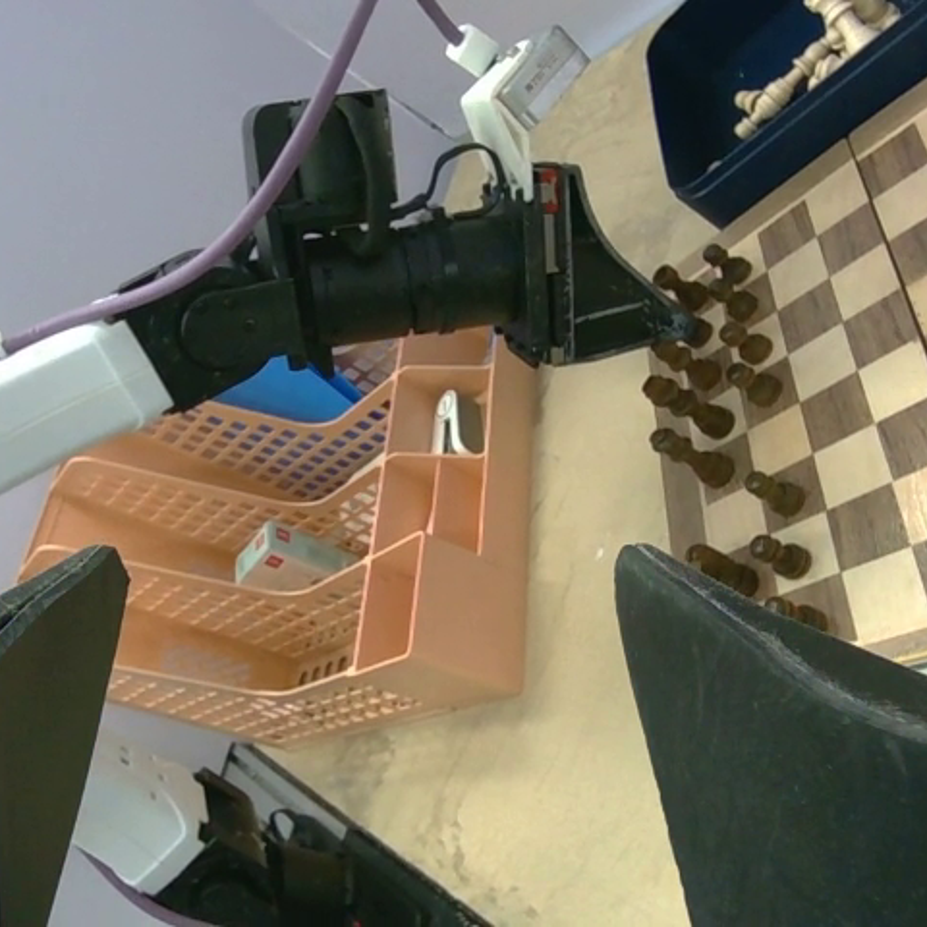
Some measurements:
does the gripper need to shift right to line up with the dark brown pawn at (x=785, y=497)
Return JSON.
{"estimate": true}
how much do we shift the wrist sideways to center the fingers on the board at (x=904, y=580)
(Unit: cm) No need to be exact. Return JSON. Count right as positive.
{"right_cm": 21}
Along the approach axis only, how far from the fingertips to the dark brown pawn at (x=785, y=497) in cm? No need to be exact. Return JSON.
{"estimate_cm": 15}
